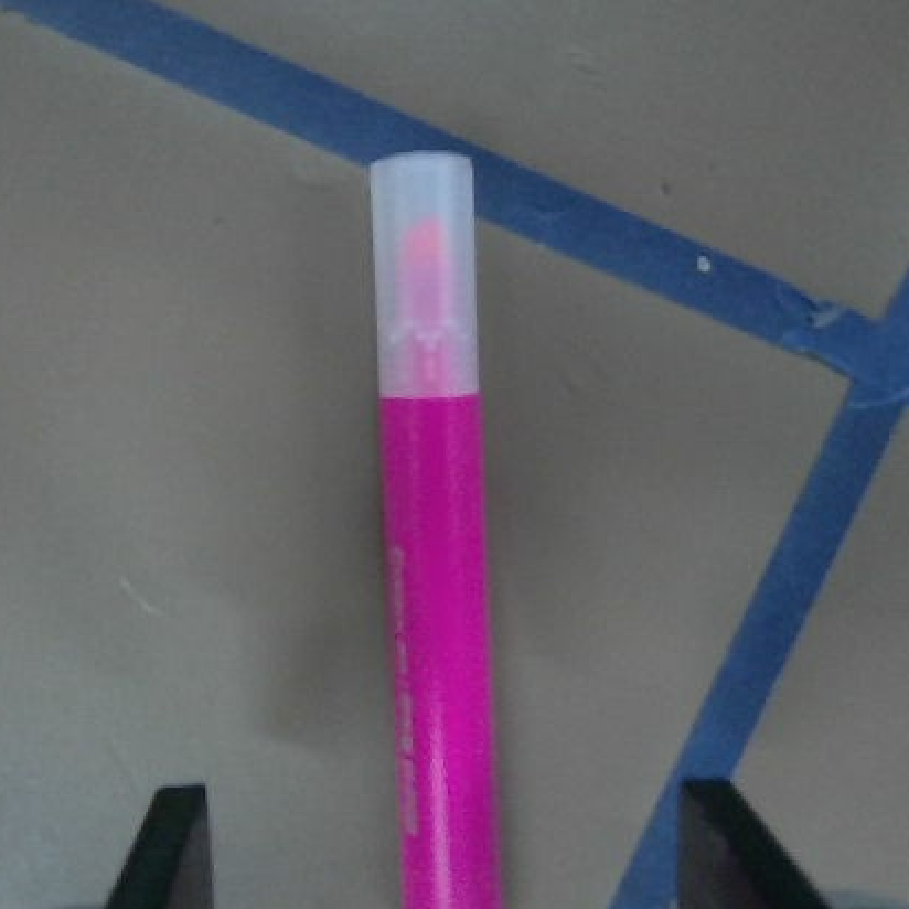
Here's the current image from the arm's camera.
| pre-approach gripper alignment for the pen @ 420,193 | 0.3 cm left, 9.8 cm up |
